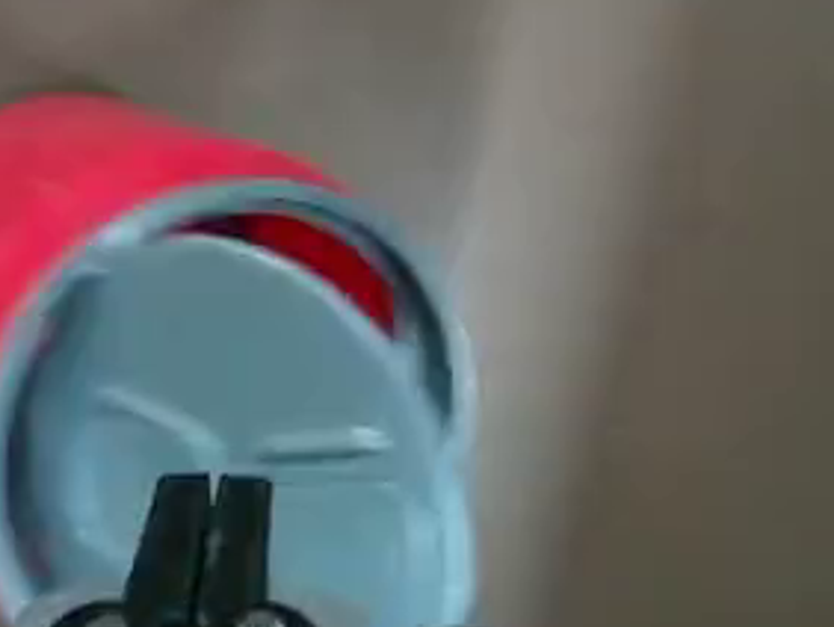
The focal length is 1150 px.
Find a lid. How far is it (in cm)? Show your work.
Pixel: (199, 356)
Endpoints: (20, 396), (457, 470)
Span in the image = sqrt((457 - 20)^2 + (470 - 396)^2) = 443 px
Real span: about 14.2 cm
Depth = focal length * real span / span in the image = 1150 * 14.2 / 443 = 36.9 cm
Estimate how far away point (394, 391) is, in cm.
36.6
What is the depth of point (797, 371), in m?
0.761
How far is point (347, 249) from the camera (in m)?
0.389
